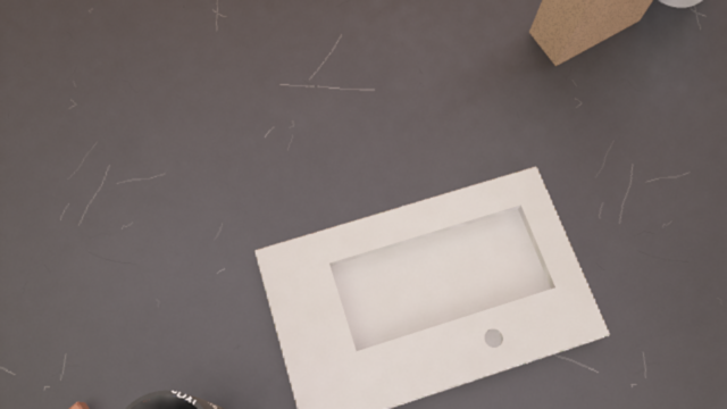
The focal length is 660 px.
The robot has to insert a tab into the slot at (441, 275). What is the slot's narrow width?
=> 0.043 meters
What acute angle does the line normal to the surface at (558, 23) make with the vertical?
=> 90°
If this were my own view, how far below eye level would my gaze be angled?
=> 71°
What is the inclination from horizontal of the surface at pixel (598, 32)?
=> 90°
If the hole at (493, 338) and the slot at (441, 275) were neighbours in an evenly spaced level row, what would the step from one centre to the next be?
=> 0.037 meters
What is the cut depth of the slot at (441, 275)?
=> 0.006 meters
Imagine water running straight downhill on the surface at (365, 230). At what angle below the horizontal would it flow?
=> 0°
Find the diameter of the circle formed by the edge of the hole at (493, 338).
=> 0.009 meters
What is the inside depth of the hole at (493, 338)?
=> 0.004 meters
